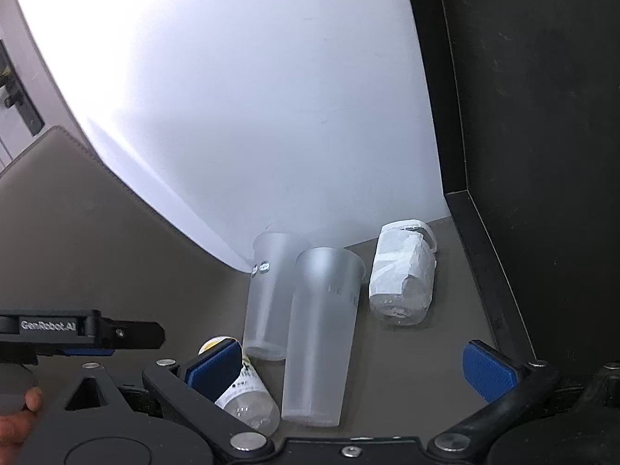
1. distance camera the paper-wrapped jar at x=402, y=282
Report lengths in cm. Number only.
33.2
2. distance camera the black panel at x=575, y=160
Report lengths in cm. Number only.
15.0
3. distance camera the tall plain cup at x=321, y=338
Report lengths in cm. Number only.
33.1
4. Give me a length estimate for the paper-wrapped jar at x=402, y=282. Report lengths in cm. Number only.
11.3
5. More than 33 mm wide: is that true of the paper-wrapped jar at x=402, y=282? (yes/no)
yes
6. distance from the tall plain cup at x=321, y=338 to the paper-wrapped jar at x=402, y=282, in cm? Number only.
9.6
